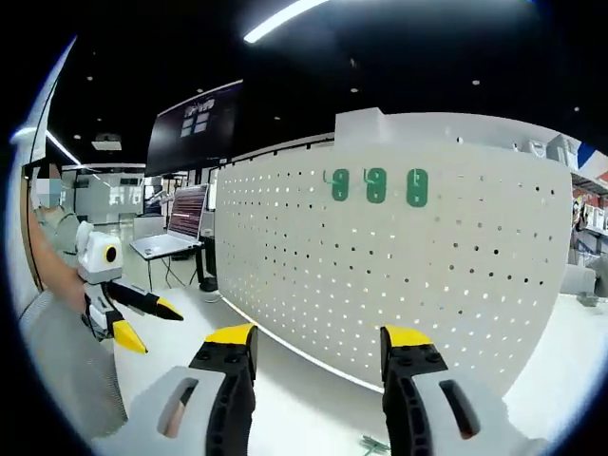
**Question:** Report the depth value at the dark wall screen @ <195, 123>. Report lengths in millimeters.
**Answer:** 627 millimeters

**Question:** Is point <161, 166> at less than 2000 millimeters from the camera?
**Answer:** Yep

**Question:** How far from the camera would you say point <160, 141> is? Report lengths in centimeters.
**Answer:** 67.7 centimeters

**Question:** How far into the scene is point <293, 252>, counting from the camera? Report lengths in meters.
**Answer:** 0.333 meters

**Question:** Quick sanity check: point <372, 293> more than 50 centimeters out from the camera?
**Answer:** Nope

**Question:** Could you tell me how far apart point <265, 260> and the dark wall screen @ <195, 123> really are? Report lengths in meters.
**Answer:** 0.686 meters

